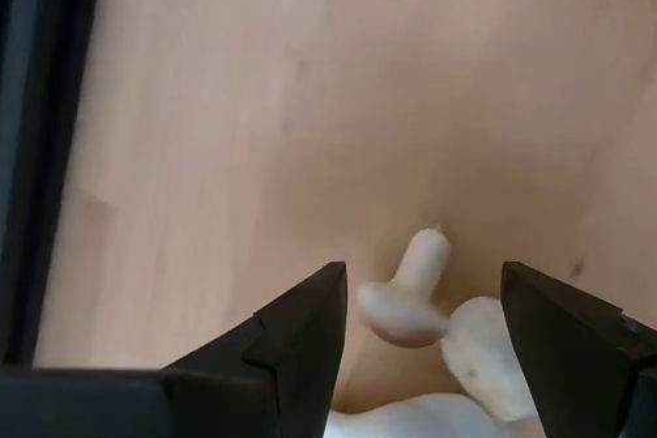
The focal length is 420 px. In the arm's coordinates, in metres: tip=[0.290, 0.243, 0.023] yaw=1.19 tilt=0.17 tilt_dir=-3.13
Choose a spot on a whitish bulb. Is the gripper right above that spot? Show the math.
Whitish bulb: at (485, 358)
Going straight down, the gripper lands at: (428, 267)
Gap right in the image ~ 0.016 m
Gap up in the image ~ -0.024 m
Image right, in the arm's axes = (cos(yaw), sin(yaw)) = (cos(1.19), sin(1.19)) = (0.372, 0.928)
Image up, in the arm's axes = (-sin(yaw), cos(yaw)) = (-0.928, 0.372)
Move = gap right * image right + gap up * image up = 0.016 * (0.372, 0.928) + (-0.024) * (-0.928, 0.372) = (0.028, 0.006) m
New position = tip + move = (0.290, 0.243) + (0.028, 0.006) = (0.318, 0.249) m
Distance to move = sqrt(0.028**2 + 0.006**2) = 0.029 m
Lined up (within 0.02 m)? 0.029 >= 0.02, so no
